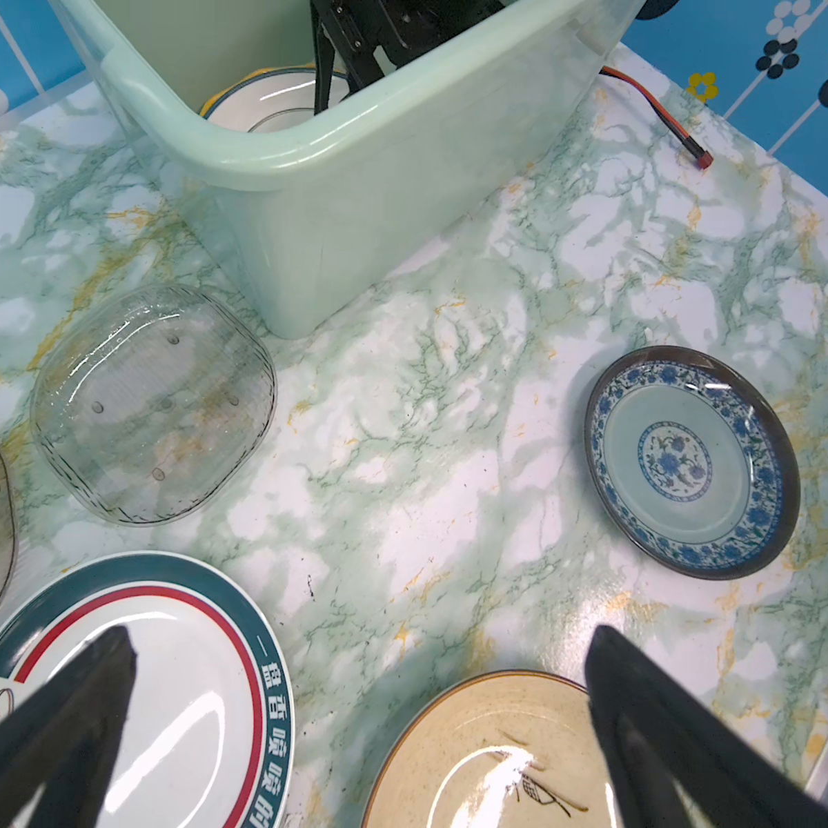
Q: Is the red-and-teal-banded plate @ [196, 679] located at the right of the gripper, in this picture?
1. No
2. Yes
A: 1. No
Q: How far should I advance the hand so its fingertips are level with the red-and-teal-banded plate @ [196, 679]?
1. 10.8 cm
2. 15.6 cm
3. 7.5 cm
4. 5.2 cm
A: 1. 10.8 cm
